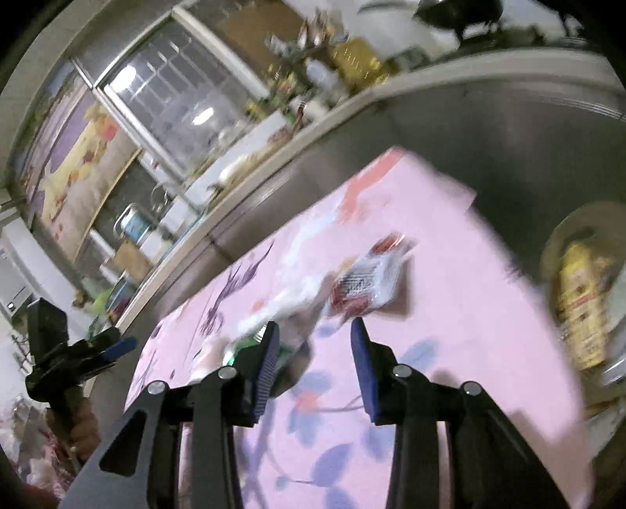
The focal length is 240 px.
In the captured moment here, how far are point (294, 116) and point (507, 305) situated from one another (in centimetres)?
119.1

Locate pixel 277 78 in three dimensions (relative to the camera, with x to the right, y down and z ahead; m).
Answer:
(-0.195, -1.000, 0.975)

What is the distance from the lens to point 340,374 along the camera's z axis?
0.203 meters

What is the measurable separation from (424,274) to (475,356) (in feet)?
0.316

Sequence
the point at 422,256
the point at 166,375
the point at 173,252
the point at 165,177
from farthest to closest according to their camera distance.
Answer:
1. the point at 165,177
2. the point at 173,252
3. the point at 166,375
4. the point at 422,256

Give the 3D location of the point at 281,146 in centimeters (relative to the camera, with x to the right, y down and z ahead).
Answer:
(-11.4, -41.6, 74.4)

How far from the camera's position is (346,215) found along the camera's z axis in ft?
1.262

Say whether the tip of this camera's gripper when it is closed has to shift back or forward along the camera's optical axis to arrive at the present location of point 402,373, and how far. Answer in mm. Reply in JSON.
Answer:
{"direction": "back", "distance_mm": 54}

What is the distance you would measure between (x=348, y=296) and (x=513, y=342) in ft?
0.505

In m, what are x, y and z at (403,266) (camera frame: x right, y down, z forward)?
(0.092, -0.001, 0.236)

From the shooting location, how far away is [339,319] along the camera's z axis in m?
0.249

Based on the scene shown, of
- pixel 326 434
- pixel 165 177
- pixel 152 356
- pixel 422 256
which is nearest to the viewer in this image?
pixel 326 434

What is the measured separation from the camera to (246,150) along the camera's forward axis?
3.538 feet

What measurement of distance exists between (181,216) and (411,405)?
53.69 inches

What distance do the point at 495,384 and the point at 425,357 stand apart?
0.062 m

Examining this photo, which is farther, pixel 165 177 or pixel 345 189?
pixel 165 177

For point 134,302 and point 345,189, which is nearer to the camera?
point 345,189

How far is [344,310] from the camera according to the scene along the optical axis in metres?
0.232

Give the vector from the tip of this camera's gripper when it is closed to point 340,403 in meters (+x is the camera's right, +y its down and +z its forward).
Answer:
(0.022, 0.080, 0.054)

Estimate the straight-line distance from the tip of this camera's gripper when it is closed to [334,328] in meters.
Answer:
0.121

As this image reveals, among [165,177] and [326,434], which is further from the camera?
[165,177]

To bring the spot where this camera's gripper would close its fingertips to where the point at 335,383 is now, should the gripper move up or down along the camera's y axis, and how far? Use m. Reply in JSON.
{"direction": "down", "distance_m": 0.069}

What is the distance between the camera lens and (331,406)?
0.611 feet

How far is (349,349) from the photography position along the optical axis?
21.6 centimetres

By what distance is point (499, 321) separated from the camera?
0.437 ft

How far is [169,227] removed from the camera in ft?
3.789

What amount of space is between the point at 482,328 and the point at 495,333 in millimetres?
12
